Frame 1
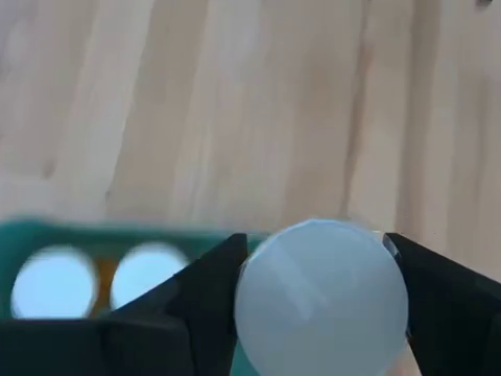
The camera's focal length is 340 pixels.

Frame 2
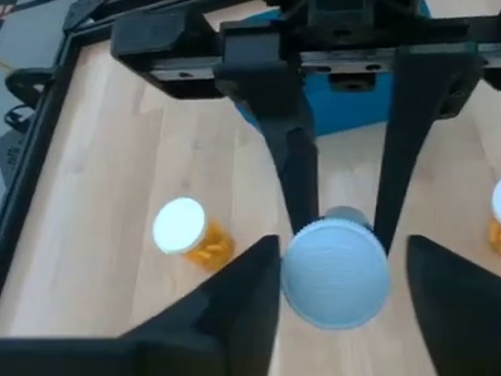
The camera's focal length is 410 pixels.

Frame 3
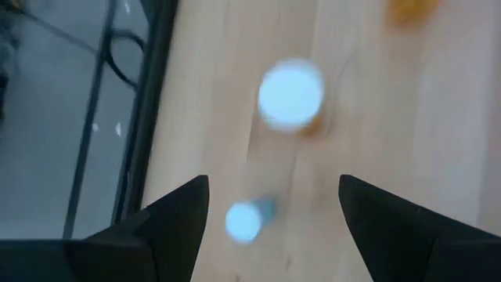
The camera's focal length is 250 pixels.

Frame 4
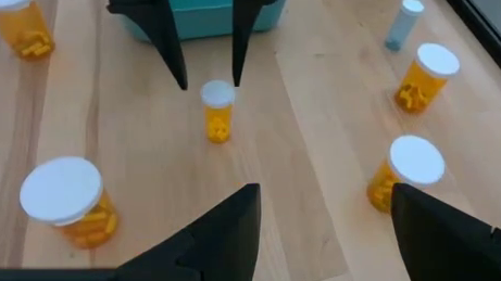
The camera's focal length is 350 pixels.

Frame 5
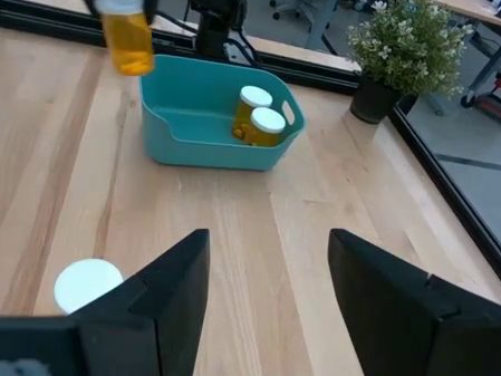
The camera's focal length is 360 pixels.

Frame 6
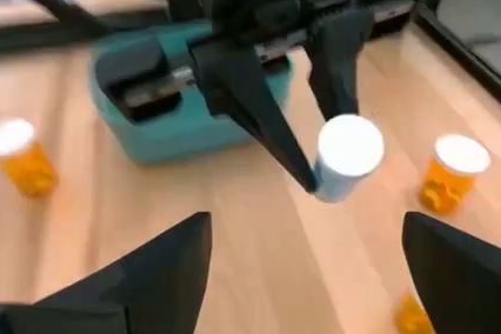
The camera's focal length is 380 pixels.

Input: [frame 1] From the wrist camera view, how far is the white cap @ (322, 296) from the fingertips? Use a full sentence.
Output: The white cap @ (322, 296) sits 2.5 centimeters from the gripper's fingertips.
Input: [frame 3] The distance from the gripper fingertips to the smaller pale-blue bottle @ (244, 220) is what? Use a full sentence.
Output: Distance from the claw tips to the smaller pale-blue bottle @ (244, 220) is estimated at 7.9 centimeters.
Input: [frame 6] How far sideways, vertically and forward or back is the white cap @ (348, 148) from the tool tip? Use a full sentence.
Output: The three-part move needed to put the fingertips on the white cap @ (348, 148) is 2.1 centimeters right, 0.6 centimeters up and 5.1 centimeters forward.
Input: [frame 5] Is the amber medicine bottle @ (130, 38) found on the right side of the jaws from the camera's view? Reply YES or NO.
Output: NO
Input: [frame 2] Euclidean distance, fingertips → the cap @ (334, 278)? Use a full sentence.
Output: From the end effector fingertips to the cap @ (334, 278) it is 0.8 centimeters.
